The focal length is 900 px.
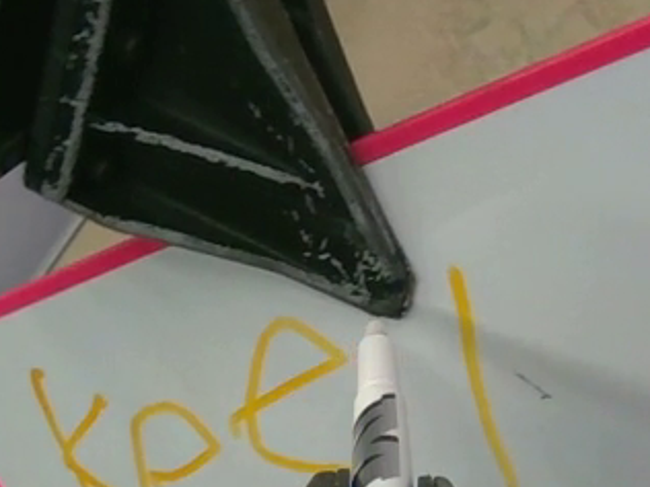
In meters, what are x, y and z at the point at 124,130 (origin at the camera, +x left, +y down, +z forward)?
(0.041, -0.023, 0.193)

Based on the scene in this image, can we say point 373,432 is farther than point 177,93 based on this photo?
No

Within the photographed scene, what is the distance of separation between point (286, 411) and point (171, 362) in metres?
0.03

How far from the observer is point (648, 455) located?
20.3 cm

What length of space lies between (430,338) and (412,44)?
1.242 feet

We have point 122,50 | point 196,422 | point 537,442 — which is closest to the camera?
point 122,50

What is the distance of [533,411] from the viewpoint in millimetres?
210

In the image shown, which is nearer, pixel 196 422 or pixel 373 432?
pixel 373 432

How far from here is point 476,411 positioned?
0.21 metres

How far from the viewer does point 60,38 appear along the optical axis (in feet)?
0.59

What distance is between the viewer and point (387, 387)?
16.1cm

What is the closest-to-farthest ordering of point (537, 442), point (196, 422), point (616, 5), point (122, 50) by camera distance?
point (122, 50)
point (537, 442)
point (196, 422)
point (616, 5)

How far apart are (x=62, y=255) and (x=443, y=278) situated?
53.6 centimetres

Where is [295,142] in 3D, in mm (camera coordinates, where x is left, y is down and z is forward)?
(6, -21, 195)

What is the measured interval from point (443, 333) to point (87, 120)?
0.09 metres

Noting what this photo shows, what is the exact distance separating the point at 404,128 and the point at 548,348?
0.06 m

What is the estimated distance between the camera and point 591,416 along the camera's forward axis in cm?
20.5

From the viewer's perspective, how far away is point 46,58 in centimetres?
18.3

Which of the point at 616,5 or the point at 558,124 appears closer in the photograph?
the point at 558,124

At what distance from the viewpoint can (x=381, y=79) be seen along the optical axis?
0.57 m

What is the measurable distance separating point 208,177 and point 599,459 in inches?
4.46

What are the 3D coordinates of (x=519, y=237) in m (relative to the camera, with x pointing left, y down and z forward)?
(-0.044, -0.001, 0.199)

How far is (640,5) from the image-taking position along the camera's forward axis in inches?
18.80
